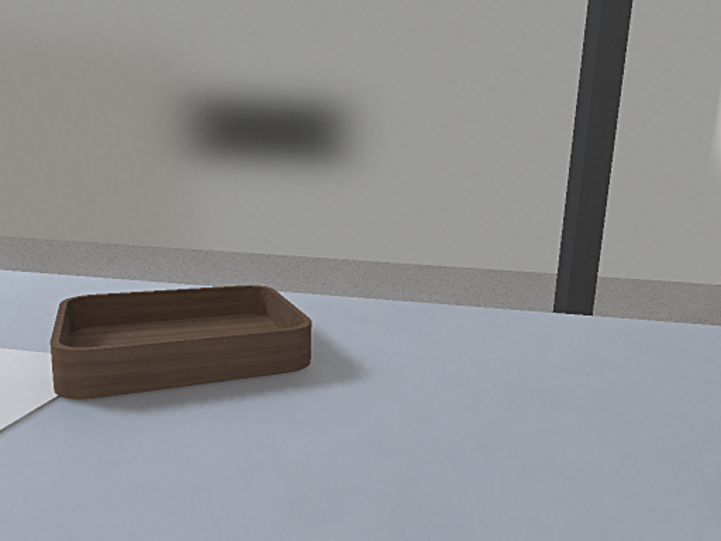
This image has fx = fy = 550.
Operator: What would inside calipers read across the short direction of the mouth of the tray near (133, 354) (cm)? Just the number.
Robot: 9.2
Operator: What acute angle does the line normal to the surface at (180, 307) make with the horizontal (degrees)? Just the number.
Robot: 0
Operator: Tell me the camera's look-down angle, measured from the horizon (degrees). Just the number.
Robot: 12
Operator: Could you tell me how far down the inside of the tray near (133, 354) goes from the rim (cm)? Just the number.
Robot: 1.9
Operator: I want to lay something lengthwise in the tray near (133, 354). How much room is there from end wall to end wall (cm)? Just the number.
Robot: 11.3
